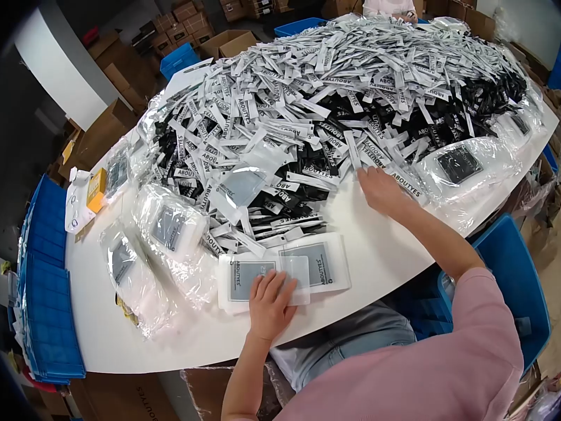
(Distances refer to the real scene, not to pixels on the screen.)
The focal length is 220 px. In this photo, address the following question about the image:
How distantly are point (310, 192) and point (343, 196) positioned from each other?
80mm

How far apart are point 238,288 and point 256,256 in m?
0.079

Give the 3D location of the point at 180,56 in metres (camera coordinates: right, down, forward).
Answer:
(-1.156, -1.707, 1.753)

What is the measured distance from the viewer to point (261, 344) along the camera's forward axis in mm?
360

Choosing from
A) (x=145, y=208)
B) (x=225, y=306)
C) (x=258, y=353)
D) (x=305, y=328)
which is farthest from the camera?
(x=145, y=208)

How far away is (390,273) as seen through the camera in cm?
39.0

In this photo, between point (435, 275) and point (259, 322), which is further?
point (435, 275)

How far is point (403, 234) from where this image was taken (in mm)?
416

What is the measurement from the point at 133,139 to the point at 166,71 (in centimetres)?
144.8

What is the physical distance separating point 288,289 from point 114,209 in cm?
83.6

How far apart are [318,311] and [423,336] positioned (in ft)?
2.012

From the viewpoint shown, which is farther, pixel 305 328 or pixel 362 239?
pixel 362 239

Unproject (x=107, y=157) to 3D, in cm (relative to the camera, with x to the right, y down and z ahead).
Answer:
(-91.6, -27.3, 82.8)

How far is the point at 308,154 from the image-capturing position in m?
0.521

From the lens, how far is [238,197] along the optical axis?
1.552 feet

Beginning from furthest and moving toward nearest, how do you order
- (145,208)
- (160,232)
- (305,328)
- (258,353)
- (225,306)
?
(145,208) > (160,232) > (225,306) > (305,328) > (258,353)

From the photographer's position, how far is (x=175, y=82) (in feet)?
2.365

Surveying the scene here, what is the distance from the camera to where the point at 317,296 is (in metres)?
0.413

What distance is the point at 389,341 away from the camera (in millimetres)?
375

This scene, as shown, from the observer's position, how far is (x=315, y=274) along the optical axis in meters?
0.411

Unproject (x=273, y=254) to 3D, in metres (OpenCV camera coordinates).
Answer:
(-0.016, 0.094, 0.449)

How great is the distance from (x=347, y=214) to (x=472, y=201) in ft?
1.065

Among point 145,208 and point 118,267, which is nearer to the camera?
point 118,267
